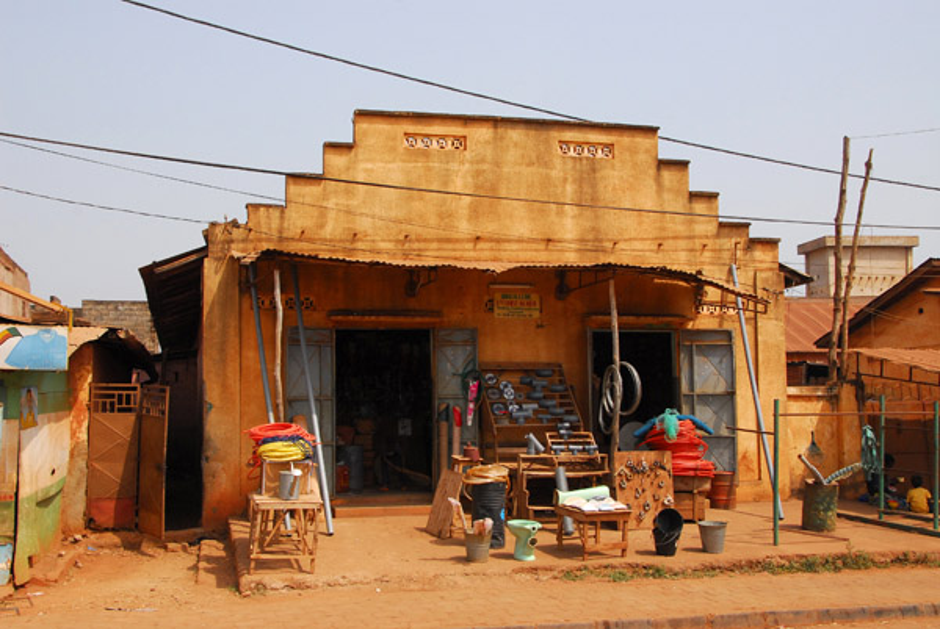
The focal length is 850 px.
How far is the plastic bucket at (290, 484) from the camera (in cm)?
925.0
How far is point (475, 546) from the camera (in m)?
9.562
